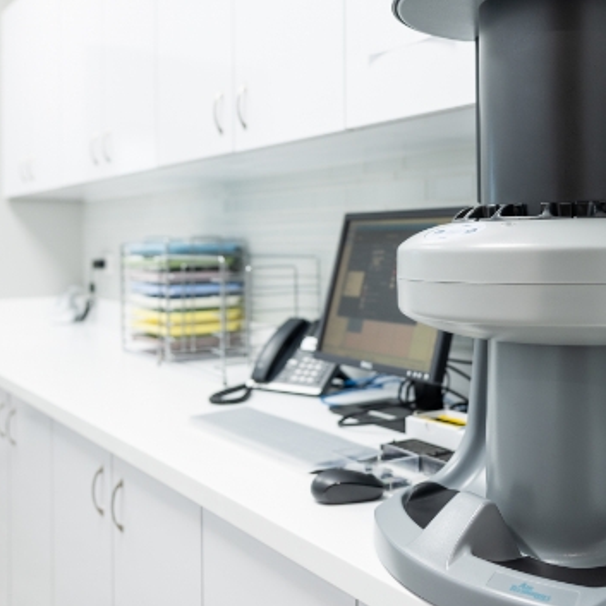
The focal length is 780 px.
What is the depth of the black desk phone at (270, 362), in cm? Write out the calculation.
Opposite edges: (303, 318), (218, 404)
Actual size across the view ≈ 29.9 cm
Apparent size = √((303 − 218)² + (404 − 318)²) = 121 px
Depth = focal length × actual size ÷ apparent size = 780 × 29.9 ÷ 121 = 192.7 cm
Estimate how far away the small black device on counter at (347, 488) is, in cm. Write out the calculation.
Opposite edges: (310, 486), (384, 486)
Actual size across the view ≈ 10.0 cm
Apparent size = 384 − 310 = 74 px
Depth = focal length × actual size ÷ apparent size = 780 × 10.0 ÷ 74 = 105.4 cm
